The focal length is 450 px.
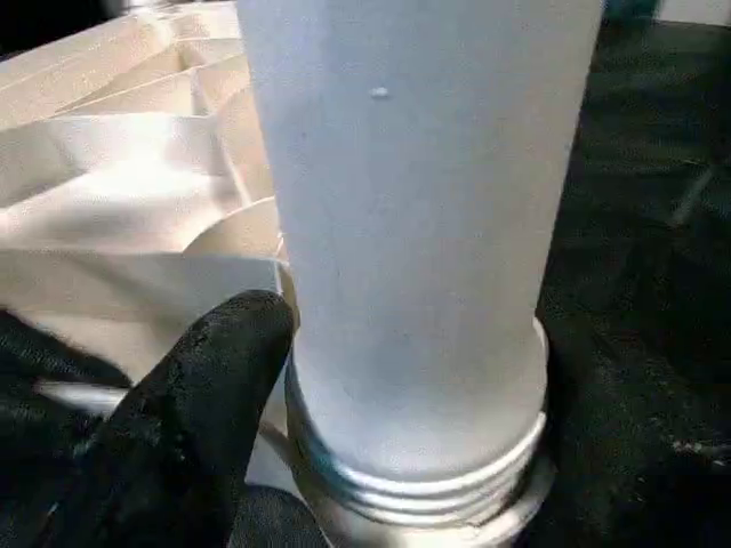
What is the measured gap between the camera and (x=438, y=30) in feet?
0.13

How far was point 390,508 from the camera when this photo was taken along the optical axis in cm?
7.4

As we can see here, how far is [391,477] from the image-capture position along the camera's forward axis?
72 mm

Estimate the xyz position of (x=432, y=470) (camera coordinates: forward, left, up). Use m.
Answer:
(0.071, -0.011, -0.031)

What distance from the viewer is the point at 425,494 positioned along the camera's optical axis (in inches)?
2.84

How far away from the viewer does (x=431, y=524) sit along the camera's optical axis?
0.07 meters

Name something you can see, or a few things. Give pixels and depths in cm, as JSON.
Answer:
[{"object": "socket", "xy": [423, 492], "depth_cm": 7.2}]

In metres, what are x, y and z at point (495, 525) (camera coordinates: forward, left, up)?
(0.076, -0.022, -0.042)

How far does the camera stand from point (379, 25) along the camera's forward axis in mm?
40

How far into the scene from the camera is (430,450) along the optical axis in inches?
2.73

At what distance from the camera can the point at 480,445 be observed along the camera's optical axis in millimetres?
70
